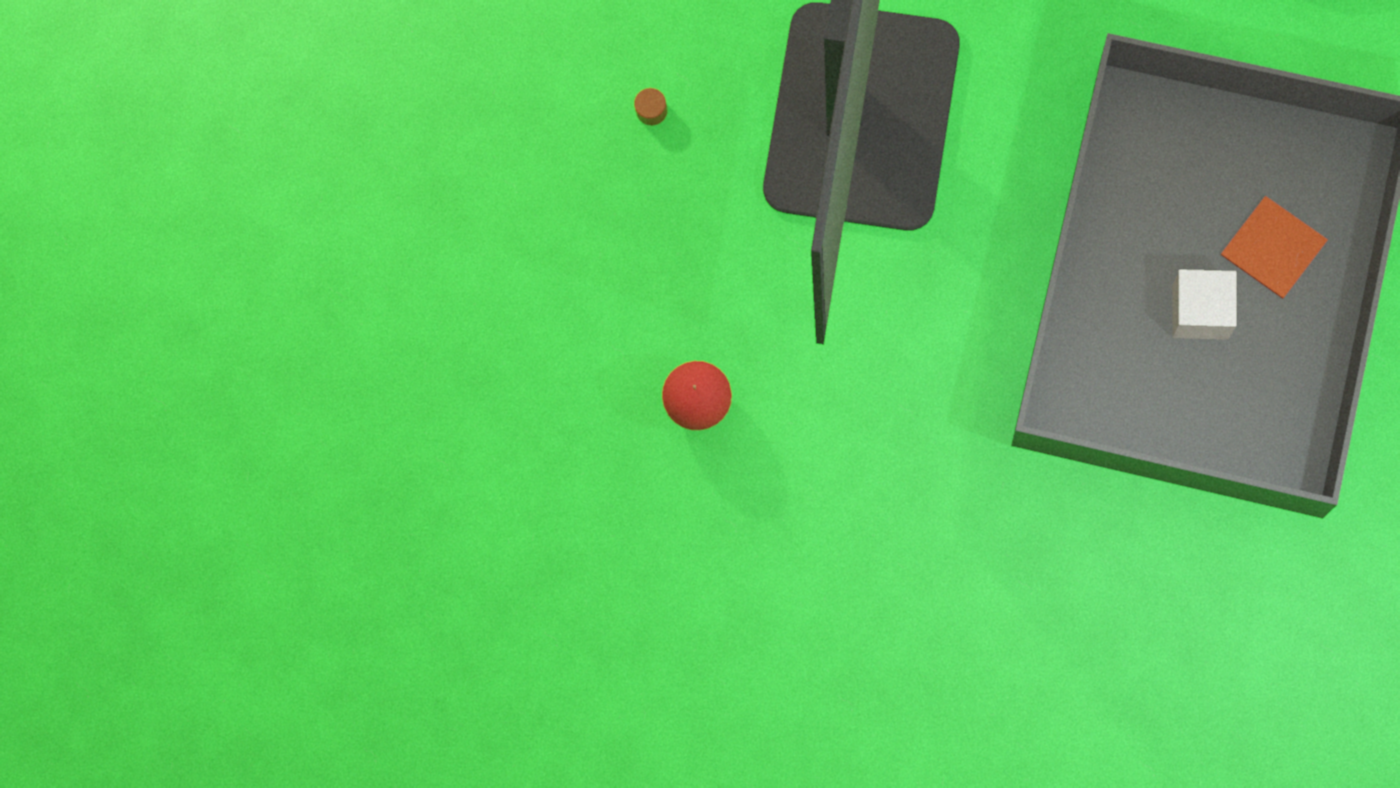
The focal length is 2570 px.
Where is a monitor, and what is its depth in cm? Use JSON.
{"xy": [885, 129], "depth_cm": 251.8}
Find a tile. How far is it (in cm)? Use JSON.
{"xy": [1274, 247], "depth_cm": 247.2}
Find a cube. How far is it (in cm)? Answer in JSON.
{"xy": [1204, 304], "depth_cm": 241.5}
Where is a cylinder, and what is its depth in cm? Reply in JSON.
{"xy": [650, 106], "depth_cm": 252.2}
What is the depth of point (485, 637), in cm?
244.1
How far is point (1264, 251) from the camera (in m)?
2.472
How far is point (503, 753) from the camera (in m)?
2.416
